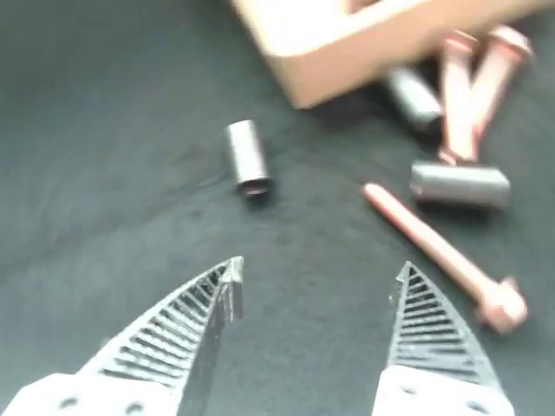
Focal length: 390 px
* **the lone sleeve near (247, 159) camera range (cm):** 20
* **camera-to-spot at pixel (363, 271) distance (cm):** 17
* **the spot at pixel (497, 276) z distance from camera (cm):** 16
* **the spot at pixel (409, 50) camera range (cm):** 20
